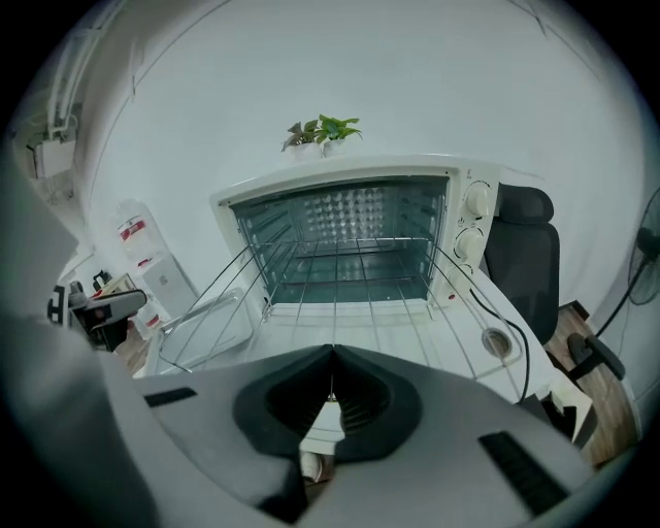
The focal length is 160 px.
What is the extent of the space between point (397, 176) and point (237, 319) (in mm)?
432

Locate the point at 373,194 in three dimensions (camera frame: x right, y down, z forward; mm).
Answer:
(114, -198, 395)

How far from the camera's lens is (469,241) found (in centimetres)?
17.5

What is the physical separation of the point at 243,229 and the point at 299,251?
0.242 meters

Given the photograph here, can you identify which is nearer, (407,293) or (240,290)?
(407,293)

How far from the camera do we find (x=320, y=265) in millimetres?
435

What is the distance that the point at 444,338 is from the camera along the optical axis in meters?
0.217

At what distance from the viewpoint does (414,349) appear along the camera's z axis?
0.219 metres

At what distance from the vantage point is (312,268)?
0.430 metres

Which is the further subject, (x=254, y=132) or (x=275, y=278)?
(x=254, y=132)

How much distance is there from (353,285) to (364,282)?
2.7 centimetres

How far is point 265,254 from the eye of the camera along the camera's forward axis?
0.305 metres

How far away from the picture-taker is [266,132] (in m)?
0.450

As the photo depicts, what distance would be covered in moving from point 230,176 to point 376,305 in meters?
0.748

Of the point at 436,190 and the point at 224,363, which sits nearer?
the point at 436,190

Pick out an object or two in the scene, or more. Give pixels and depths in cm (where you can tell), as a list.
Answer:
- black cord (517, 328)
- oven (351, 196): 40.4 cm
- rack (339, 300): 31.5 cm

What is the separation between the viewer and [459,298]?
242 millimetres

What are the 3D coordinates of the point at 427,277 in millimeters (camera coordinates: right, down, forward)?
(175, 21, 260)
